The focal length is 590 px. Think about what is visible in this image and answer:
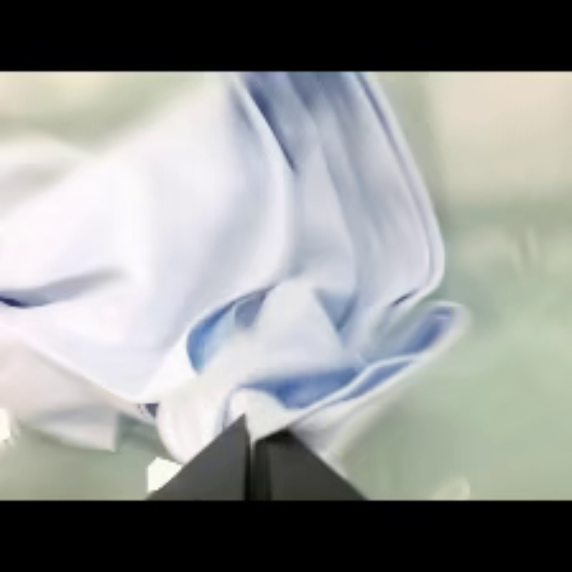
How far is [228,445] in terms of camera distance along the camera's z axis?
16.3 centimetres

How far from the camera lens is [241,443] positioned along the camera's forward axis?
0.167 metres
